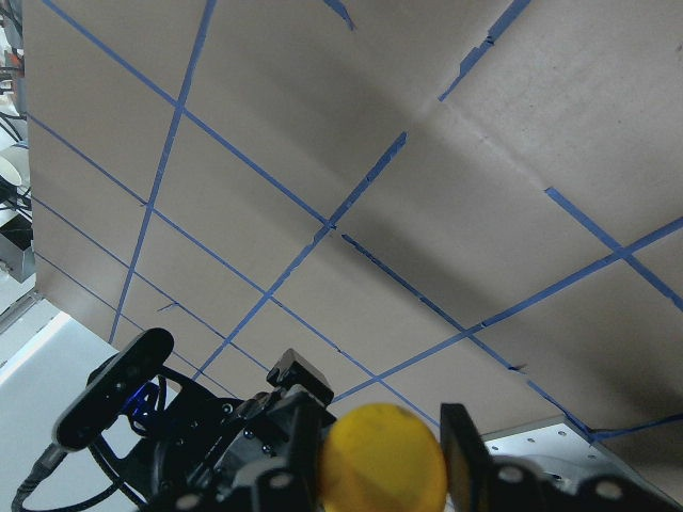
**Question:** Compare point (508, 35) with point (8, 329): which one is closer to the camera?
**Answer:** That would be point (508, 35).

**Question:** Point (306, 348) closer than 70 centimeters to the lens? (yes/no)
**Answer:** No

**Question:** Using depth, how far is point (24, 109) from point (407, 90)?
**Answer:** 68.7 centimeters

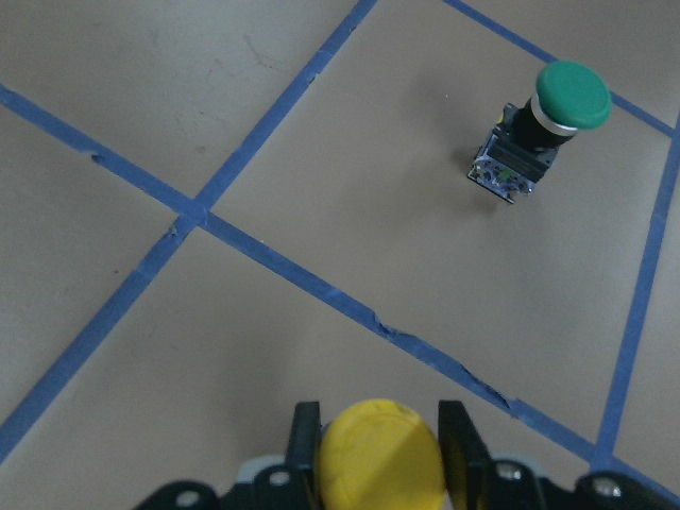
**Question:** Point (562, 202) closer than 20 centimeters to the lens? (yes/no)
**Answer:** No

**Question:** Using depth, how far is point (245, 172) from point (537, 193)?
**Answer:** 17.4 centimeters

